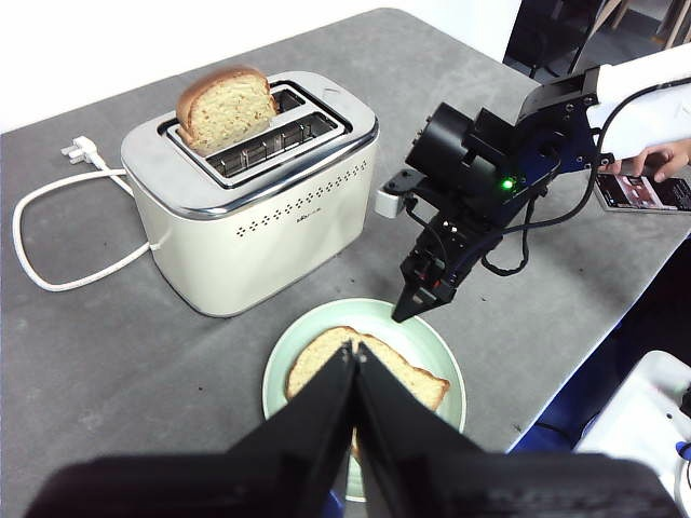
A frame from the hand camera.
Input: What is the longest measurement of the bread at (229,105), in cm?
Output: About 10.0 cm
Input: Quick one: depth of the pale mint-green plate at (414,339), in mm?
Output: About 552 mm
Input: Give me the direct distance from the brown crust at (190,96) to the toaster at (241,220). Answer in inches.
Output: About 5.1 in
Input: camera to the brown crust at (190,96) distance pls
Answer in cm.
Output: About 46.0 cm
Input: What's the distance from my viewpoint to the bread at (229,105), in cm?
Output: About 48.6 cm
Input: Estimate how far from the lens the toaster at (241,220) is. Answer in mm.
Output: About 441 mm
